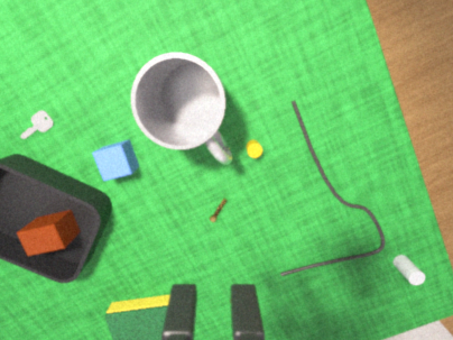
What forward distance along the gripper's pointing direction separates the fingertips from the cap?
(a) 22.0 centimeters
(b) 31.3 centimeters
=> a
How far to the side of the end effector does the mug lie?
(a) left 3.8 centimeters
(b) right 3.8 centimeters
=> a
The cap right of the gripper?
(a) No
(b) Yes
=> b
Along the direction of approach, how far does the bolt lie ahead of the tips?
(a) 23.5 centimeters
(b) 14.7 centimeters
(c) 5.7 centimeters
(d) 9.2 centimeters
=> a
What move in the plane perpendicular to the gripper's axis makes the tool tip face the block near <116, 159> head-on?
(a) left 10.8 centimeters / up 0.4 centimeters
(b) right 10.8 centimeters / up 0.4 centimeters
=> a
